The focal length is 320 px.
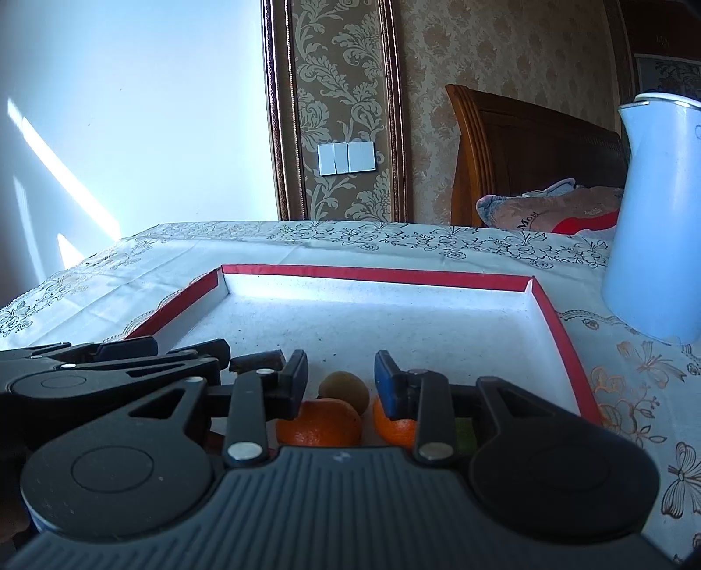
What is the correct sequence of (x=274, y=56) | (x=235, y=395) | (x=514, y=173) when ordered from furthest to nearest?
(x=514, y=173) → (x=274, y=56) → (x=235, y=395)

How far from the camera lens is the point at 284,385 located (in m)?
0.099

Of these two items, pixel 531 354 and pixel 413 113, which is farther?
pixel 413 113

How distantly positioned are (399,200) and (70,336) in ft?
3.089

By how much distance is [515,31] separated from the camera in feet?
3.282

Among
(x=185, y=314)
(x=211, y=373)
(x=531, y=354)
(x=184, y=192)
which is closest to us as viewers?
(x=211, y=373)

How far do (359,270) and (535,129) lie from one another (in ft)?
4.259

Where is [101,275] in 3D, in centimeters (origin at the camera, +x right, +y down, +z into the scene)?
(-39.7, -0.3, 43.7)

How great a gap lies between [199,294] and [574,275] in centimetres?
42.5

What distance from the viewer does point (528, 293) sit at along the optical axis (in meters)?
0.252

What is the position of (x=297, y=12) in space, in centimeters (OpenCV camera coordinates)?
(-11.9, -73.1, 67.5)

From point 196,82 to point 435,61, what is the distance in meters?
0.789

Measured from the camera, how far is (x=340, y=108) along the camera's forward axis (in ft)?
2.727

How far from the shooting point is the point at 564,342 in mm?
177

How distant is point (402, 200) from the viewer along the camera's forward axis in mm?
1014

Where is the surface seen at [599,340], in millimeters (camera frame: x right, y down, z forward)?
(221, 54, 210)

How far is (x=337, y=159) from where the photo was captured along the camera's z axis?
34.55 inches

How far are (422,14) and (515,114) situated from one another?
0.537m

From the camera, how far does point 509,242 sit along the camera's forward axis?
1.449ft

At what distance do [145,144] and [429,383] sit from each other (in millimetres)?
936

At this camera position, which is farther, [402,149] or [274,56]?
[402,149]

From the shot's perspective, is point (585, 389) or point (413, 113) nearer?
point (585, 389)

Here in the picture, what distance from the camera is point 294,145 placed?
81.5cm
